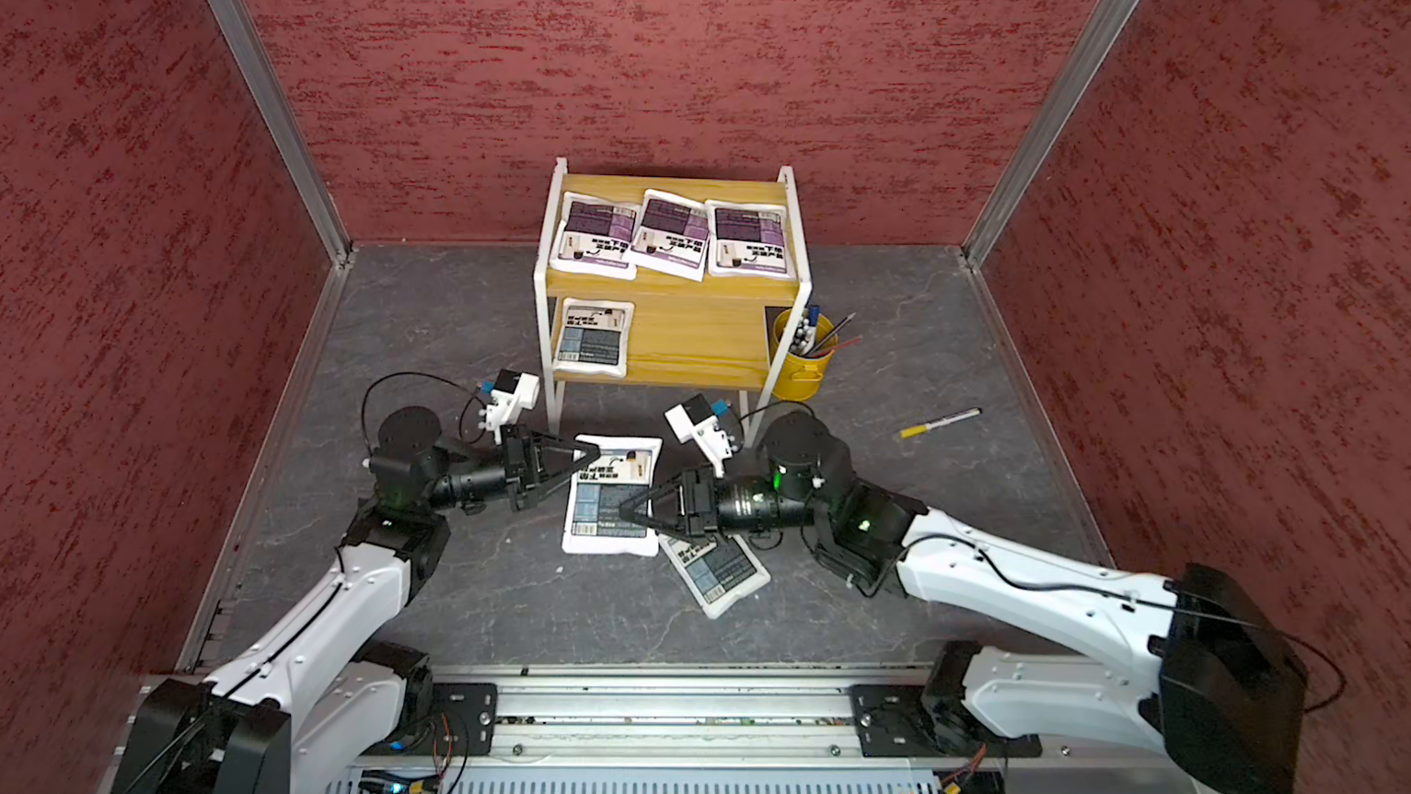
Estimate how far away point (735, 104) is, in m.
1.036
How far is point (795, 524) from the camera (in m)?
0.629
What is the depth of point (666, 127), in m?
1.071
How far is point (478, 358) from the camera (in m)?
1.074
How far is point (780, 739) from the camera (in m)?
0.749
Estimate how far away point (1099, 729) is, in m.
0.528
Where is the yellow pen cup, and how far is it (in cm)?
(812, 337), 98.7 cm
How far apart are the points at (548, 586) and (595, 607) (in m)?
0.066
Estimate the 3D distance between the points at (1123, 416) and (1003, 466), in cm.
16.4
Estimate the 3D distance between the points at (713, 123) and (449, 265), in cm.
53.0
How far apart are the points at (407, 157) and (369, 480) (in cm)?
52.9
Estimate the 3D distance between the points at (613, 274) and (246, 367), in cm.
61.8
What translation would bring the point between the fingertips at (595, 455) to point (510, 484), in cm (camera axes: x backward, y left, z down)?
7.3, 8.0, 1.2
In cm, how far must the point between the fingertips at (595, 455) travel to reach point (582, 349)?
18.5
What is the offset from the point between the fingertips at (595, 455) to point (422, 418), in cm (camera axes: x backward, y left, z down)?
9.0, 16.1, -5.5
